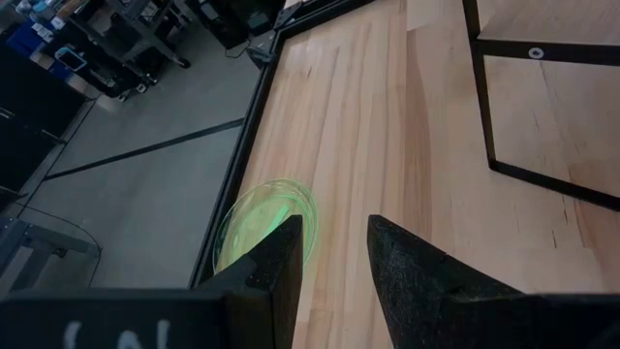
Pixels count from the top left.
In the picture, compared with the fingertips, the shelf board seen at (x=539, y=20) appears higher.
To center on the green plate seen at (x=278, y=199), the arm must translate left.
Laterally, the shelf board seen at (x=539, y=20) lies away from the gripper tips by 11.5 cm right.
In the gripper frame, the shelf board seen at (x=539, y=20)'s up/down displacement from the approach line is 7.8 cm up.
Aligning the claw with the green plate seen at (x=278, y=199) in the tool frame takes 5.6 cm left and 11.4 cm down.
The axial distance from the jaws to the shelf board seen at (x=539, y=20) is 9.6 cm.
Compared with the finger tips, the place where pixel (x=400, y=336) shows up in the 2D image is lower.
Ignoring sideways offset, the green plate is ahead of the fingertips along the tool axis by 28.5 cm.
